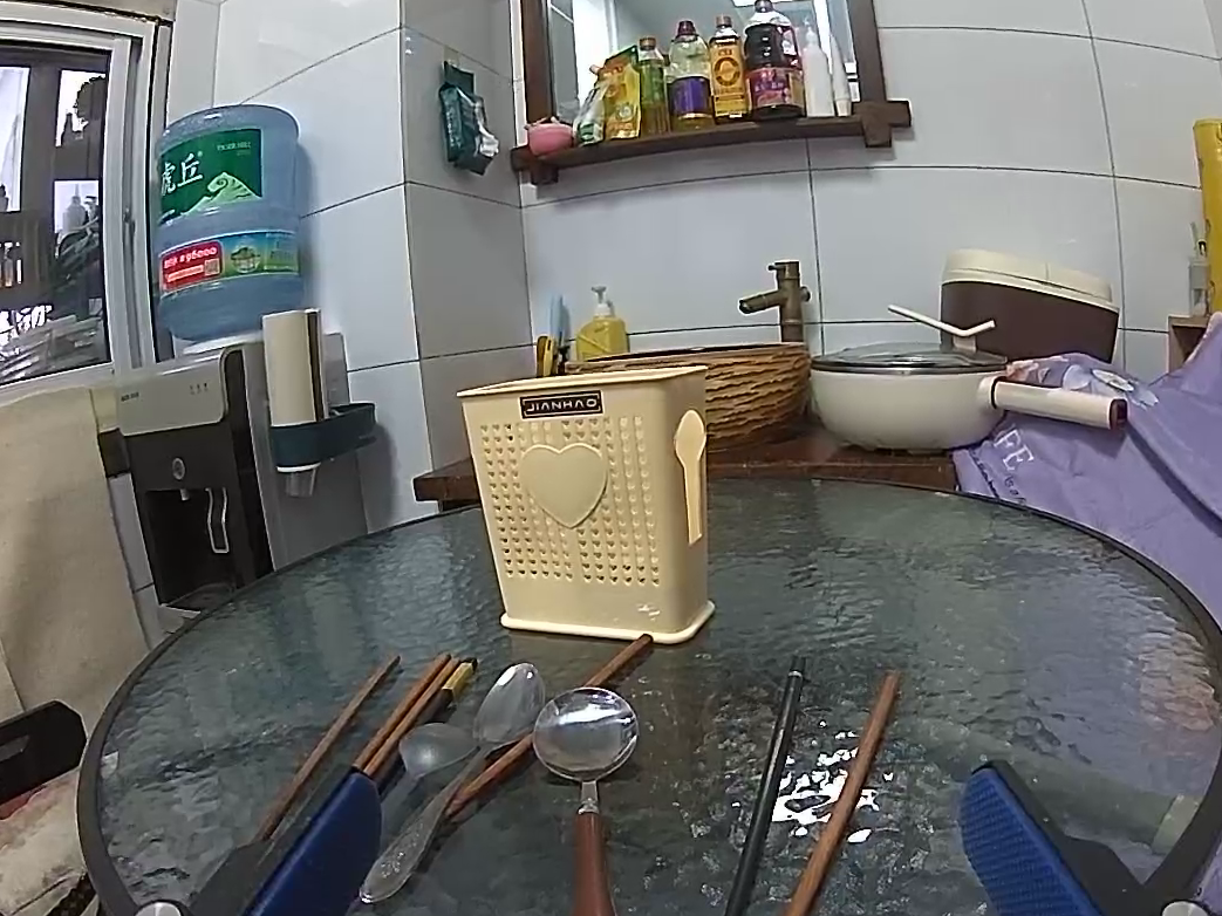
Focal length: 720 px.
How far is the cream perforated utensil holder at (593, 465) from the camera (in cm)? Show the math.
True size ≈ 15.9 cm
Edge pixels: (580, 375), (599, 636)
Size in pixels = √((599 - 580)² + (636 - 375)²) = 262 px
Distance = focal length · true size / size in pixels = 720 · 15.9 / 262 = 43.7 cm
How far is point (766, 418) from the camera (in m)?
1.020
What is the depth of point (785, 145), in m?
1.187
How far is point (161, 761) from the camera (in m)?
0.313
